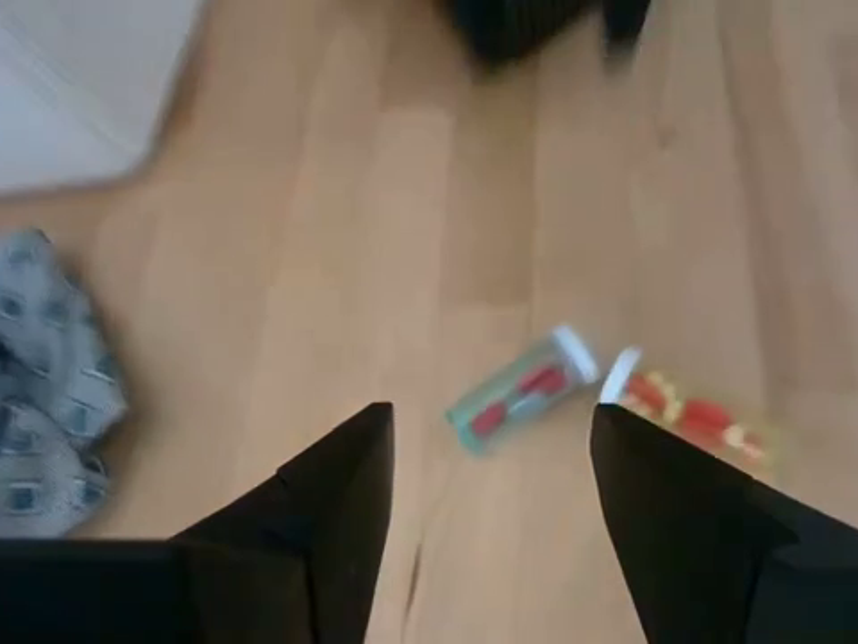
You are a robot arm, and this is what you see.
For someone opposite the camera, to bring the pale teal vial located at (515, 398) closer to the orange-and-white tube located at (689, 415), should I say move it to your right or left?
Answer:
left
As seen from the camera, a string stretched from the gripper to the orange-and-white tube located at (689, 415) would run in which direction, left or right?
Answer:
right
